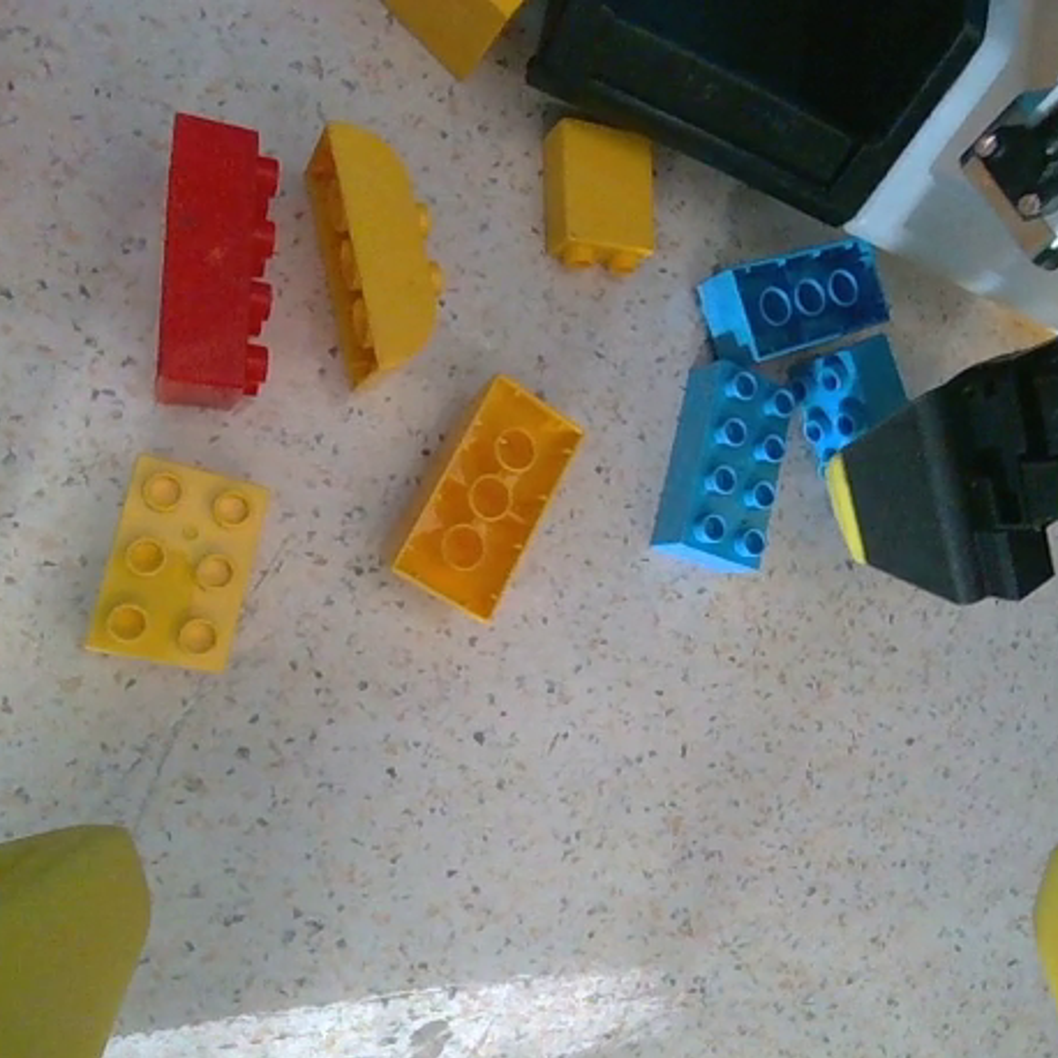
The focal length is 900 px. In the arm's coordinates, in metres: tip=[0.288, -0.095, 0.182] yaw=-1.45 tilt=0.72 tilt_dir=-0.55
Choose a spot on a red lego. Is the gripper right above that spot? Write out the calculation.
Red lego: at (218, 255)
Where the gripper would land: (289, 718)
Error right in the image ≈ -0.026 m
Error up in the image ≈ 0.113 m
Image right, in the arm's axes = (cos(yaw), sin(yaw)) = (cos(-1.45), sin(-1.45)) = (0.121, -0.993)
Image up, in the arm's axes = (-sin(yaw), cos(yaw)) = (0.993, 0.121)
Move = error right · image right + error up · image up = -0.026 · (0.121, -0.993) + 0.113 · (0.993, 0.121) = (0.109, 0.039) m
Goal = tip + move = (0.288, -0.095) + (0.109, 0.039) = (0.397, -0.056) m
Distance to move = √(0.109² + 0.039²) = 0.116 m
Lined up (within 0.02 m)? 0.116 ≥ 0.02, so no
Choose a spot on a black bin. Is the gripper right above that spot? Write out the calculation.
Black bin: at (761, 82)
Where the gripper would land: (289, 718)
Error right in the image ≈ 0.125 m
Error up in the image ≈ 0.189 m
Image right, in the arm's axes = (cos(yaw), sin(yaw)) = (cos(-1.45), sin(-1.45)) = (0.121, -0.993)
Image up, in the arm's axes = (-sin(yaw), cos(yaw)) = (0.993, 0.121)
Move = error right · image right + error up · image up = 0.125 · (0.121, -0.993) + 0.189 · (0.993, 0.121) = (0.203, -0.101) m
Goal = tip + move = (0.288, -0.095) + (0.203, -0.101) = (0.491, -0.196) m
Distance to move = √(0.203² + (-0.101)²) = 0.227 m
Lined up (within 0.02 m)? 0.227 ≥ 0.02, so no
